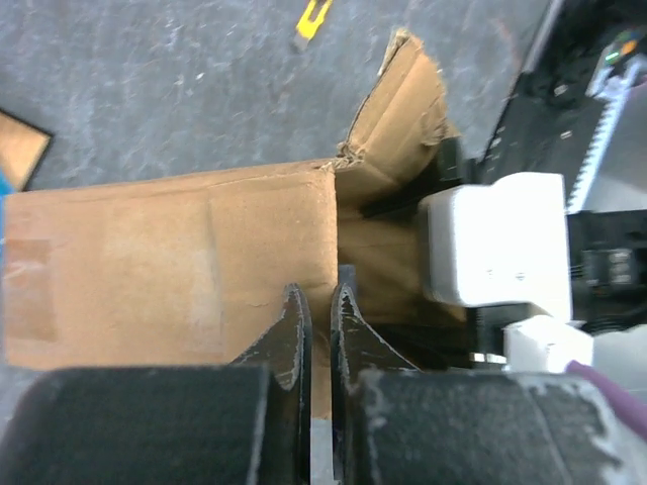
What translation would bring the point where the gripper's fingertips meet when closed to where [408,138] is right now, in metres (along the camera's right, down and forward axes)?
(0.039, -0.068, 0.038)

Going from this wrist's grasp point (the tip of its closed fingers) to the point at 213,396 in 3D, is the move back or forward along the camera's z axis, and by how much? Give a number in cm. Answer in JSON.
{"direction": "back", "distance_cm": 11.7}

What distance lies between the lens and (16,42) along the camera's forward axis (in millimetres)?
471

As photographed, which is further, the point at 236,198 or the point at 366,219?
the point at 366,219

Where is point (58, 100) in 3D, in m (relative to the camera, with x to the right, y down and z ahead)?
(-0.325, -0.172, 0.469)

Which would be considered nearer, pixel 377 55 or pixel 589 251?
pixel 589 251

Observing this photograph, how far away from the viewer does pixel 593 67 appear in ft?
1.576

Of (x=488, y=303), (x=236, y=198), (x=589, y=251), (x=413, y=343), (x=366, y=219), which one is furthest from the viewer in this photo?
(x=366, y=219)

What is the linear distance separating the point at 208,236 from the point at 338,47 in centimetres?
40.3

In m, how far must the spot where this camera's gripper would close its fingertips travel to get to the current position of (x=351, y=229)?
0.149

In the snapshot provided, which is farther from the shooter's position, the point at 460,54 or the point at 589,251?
the point at 460,54

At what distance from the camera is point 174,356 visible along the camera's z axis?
0.565 ft

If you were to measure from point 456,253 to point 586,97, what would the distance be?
0.481m

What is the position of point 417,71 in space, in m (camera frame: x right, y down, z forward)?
(0.035, -0.070, 0.159)

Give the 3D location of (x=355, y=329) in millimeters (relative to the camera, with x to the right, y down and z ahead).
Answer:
(6, 22, 100)

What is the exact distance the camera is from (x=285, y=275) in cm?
14.6

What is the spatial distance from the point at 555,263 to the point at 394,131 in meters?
0.083

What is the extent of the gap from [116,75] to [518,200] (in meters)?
0.503

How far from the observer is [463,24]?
0.488m

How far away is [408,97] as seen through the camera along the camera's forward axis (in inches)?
6.49

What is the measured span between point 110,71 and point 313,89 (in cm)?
24.6

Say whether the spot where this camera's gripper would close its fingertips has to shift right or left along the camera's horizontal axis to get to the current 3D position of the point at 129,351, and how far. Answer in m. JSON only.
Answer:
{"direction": "left", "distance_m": 0.091}

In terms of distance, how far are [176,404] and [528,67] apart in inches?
22.49

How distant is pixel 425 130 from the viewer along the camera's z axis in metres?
0.194

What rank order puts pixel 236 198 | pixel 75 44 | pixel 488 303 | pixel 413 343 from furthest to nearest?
pixel 75 44 > pixel 413 343 > pixel 236 198 > pixel 488 303

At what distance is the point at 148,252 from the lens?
177 millimetres

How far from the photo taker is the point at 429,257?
0.148 meters
